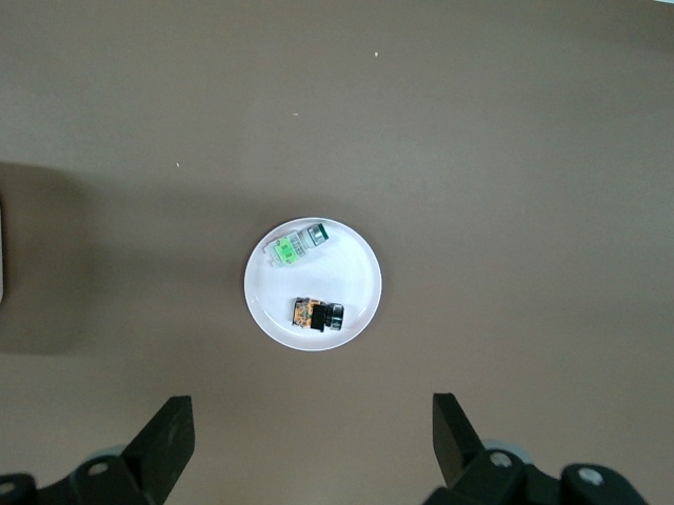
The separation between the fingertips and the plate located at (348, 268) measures 16 in.
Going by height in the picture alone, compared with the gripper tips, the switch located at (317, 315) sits higher.
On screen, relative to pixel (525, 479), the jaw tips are higher.
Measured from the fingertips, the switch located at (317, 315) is 15 in away.
